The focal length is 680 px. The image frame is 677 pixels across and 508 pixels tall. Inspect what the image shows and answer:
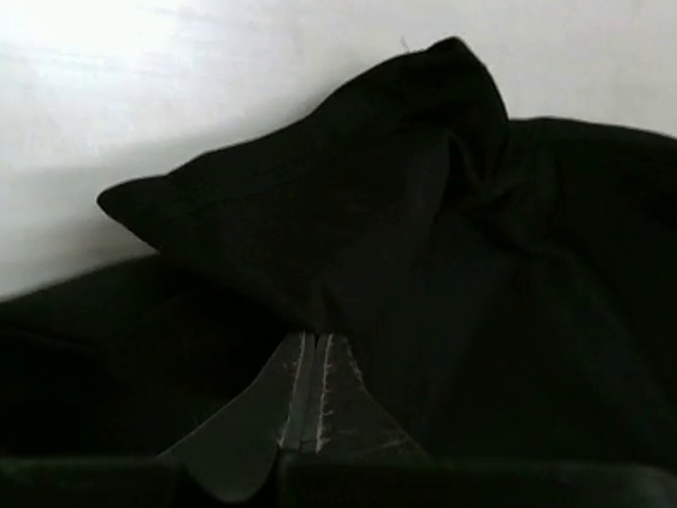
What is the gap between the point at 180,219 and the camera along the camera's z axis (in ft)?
0.690

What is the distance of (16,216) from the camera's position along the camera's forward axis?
0.686ft

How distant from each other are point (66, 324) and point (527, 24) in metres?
0.232

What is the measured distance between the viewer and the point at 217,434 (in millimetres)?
88

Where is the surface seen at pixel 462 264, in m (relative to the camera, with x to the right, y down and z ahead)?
(0.055, 0.005, 0.302)

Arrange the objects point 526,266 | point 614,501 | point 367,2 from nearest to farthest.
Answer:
point 614,501
point 367,2
point 526,266

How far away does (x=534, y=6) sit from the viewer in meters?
0.306

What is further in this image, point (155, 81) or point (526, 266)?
point (526, 266)

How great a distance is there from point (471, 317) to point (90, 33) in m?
0.194

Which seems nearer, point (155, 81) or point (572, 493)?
point (572, 493)

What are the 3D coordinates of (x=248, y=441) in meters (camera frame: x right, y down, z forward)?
(-0.011, 0.024, 0.086)

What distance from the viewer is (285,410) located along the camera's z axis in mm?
97

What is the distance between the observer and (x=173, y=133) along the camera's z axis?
0.757 feet

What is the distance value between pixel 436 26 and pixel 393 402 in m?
0.156

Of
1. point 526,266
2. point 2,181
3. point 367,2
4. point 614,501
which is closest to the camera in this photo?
point 614,501

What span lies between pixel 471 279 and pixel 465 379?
0.152 ft

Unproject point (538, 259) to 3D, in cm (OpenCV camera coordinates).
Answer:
(9.7, 0.3, 32.7)

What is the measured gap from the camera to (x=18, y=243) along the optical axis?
0.210m

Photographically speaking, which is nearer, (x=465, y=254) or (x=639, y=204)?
(x=465, y=254)

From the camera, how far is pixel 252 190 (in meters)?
0.231

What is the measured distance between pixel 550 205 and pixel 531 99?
5.3cm

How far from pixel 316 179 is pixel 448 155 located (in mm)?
60

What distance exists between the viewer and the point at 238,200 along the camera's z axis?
0.742ft
